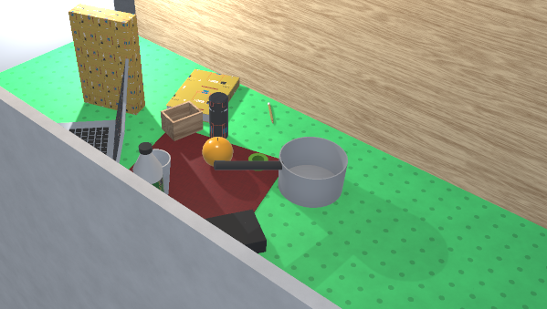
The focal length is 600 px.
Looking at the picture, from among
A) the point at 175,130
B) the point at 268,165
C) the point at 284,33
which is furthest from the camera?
the point at 284,33

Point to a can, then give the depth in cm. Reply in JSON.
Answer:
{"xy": [218, 115], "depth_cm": 161.8}

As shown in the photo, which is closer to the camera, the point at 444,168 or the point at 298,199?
the point at 298,199

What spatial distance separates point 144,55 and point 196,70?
24.2cm

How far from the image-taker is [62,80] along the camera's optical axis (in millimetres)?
1889

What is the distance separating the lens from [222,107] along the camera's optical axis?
160.4cm

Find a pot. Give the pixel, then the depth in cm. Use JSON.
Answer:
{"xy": [306, 164], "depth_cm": 161.1}

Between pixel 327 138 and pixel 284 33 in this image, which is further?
pixel 284 33

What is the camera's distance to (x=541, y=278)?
1.352 meters

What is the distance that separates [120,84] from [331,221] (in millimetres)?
733

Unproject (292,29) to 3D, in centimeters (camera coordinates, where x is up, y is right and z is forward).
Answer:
(38.4, 5.9, 184.3)

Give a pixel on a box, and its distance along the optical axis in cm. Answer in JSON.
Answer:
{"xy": [107, 56], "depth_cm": 166.0}

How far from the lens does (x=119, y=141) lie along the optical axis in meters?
1.369

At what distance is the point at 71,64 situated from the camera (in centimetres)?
197.1

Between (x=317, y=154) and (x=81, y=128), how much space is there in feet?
2.196

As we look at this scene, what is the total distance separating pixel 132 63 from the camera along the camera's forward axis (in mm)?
1661

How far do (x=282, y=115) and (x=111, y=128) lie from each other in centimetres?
50.3

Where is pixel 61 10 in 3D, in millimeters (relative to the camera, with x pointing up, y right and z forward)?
(492, -722, 2000)

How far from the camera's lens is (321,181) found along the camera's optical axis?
4.705 ft

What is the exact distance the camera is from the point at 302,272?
132.6cm

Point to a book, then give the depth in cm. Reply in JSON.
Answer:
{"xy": [203, 88], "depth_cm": 183.5}
